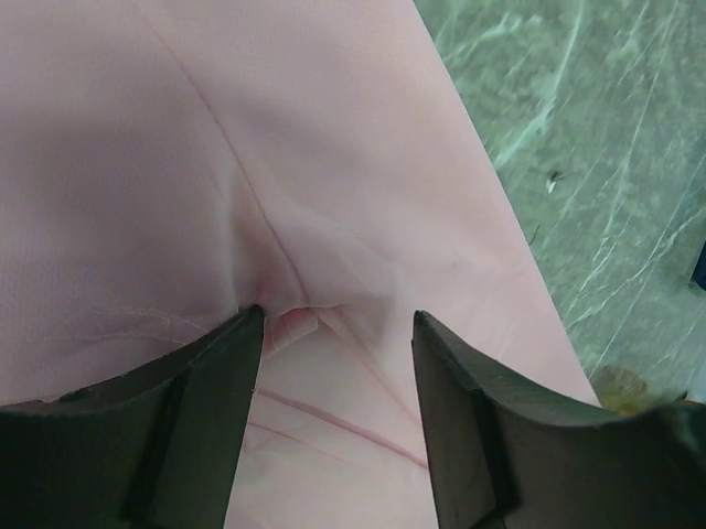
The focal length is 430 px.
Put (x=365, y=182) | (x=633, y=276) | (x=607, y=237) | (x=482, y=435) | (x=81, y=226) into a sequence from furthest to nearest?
(x=633, y=276), (x=607, y=237), (x=365, y=182), (x=81, y=226), (x=482, y=435)

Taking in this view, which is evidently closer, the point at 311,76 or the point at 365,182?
the point at 311,76

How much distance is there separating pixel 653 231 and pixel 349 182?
0.319 m

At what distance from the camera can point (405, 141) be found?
17.5 cm

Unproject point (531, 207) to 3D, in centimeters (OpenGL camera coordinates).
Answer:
(10.0, 3.3, -23.8)

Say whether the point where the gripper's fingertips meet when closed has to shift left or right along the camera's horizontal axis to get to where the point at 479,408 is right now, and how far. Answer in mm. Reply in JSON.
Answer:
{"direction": "right", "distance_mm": 28}

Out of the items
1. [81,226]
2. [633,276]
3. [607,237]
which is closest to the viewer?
[81,226]

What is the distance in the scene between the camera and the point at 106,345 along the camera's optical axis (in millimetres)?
129

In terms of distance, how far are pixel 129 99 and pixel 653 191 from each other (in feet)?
1.199

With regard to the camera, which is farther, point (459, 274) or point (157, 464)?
point (459, 274)

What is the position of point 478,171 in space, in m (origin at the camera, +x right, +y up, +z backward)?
(0.060, 0.045, -0.204)

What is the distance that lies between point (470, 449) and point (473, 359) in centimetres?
2.5

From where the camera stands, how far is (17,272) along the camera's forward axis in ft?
0.362

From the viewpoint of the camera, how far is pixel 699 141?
35.7 centimetres

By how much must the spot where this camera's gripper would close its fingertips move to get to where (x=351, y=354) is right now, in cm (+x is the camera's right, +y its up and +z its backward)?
(0.6, -2.1, -4.1)

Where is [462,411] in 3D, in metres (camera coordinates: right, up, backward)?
(0.021, -0.028, -0.083)

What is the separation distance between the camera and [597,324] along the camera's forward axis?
1.140 ft

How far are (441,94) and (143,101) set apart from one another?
11.3 centimetres

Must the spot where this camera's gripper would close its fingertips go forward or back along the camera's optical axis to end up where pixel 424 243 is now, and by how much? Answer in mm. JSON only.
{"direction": "forward", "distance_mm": 49}

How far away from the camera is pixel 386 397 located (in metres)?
0.210

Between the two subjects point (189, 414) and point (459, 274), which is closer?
point (189, 414)

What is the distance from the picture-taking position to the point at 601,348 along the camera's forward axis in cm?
37.1

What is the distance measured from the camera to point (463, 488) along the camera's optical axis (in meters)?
0.082

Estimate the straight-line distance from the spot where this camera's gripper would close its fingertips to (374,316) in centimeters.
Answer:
4.3

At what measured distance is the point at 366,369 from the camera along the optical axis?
0.199 m

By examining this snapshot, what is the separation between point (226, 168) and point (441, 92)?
3.69 inches

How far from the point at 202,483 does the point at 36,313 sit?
66 mm
